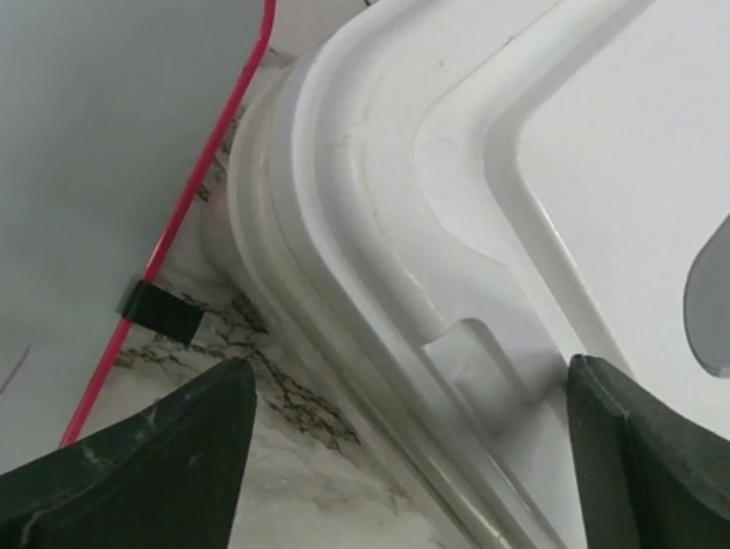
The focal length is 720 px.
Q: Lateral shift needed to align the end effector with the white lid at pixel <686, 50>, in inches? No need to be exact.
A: right 3 in
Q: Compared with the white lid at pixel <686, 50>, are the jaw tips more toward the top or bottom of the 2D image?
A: bottom
